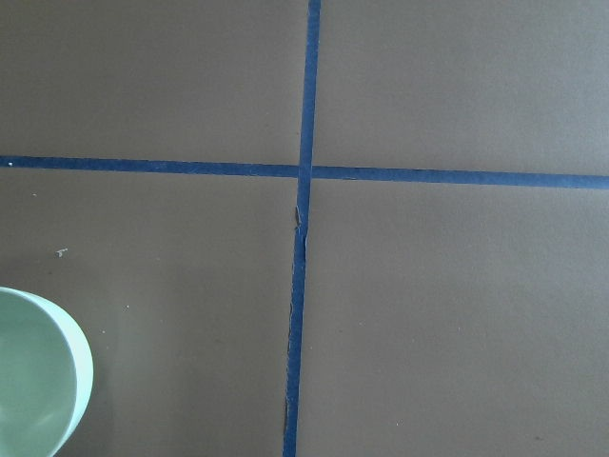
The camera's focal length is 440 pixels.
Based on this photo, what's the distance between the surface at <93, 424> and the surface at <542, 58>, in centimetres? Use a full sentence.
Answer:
The surface at <93, 424> and the surface at <542, 58> sit about 46.7 centimetres from each other.
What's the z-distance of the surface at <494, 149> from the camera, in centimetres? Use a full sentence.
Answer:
The depth of the surface at <494, 149> is 34.8 centimetres.
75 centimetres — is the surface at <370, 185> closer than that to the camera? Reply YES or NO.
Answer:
YES
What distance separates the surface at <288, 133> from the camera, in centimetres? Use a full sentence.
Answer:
From the viewpoint of this photo, the surface at <288, 133> is 36.0 centimetres away.
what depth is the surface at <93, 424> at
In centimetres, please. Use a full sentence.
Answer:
The z-distance from the camera to the surface at <93, 424> is 35.8 centimetres.
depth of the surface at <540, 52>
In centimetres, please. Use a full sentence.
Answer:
Relative to the camera, the surface at <540, 52> sits at a depth of 35.0 centimetres.
